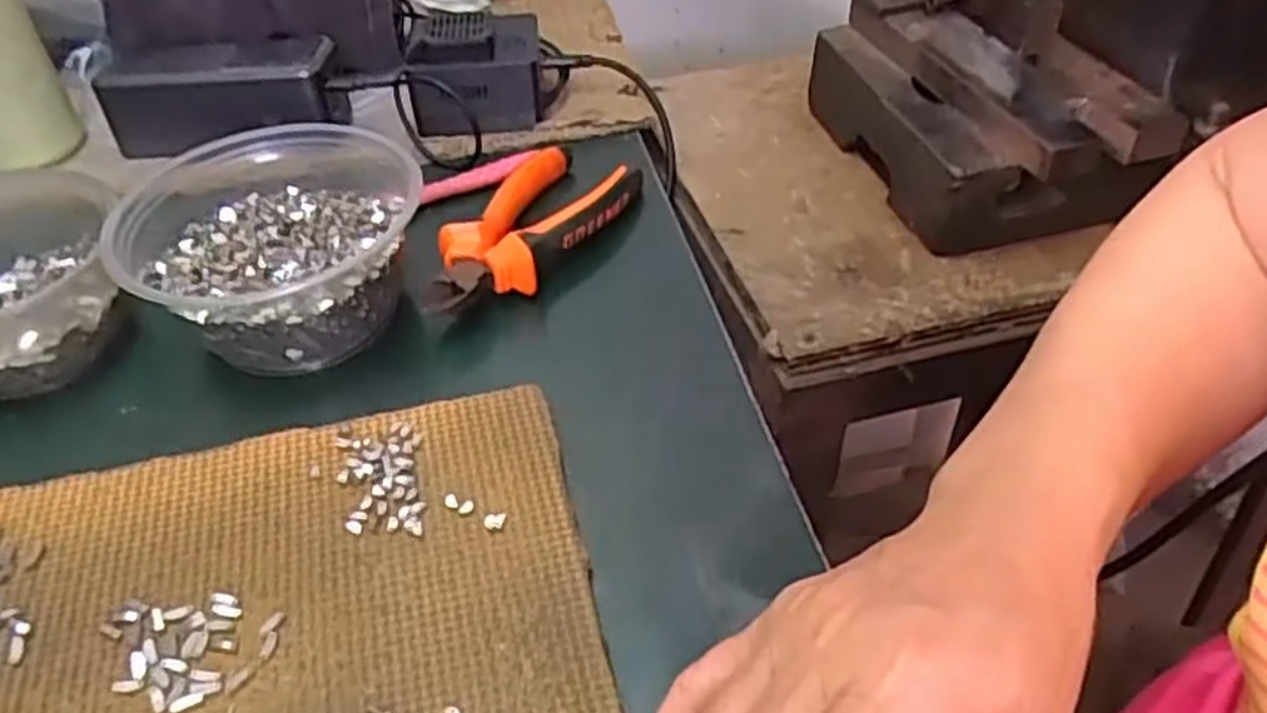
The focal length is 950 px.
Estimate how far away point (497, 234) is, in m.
0.47
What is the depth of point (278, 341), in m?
0.41
